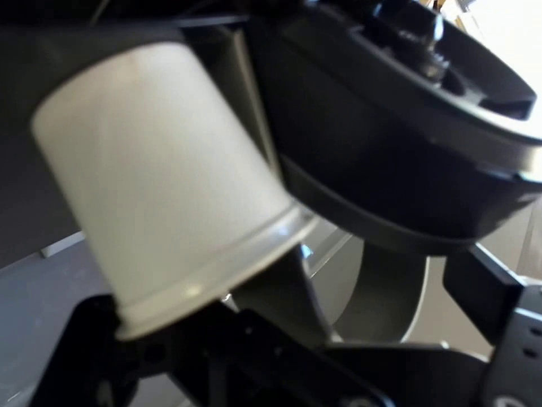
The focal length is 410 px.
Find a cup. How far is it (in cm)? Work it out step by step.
Pixel: (162, 187)
Edge pixels: (103, 60), (225, 293)
Apparent span = √((225 − 103)² + (293 − 60)²) = 263 px
Actual span ≈ 4.5 cm
Distance = focal length × actual span / apparent span = 410 × 4.5 / 263 = 7.0 cm
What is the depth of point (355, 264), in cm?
72.2
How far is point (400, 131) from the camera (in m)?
0.098
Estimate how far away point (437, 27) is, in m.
0.136
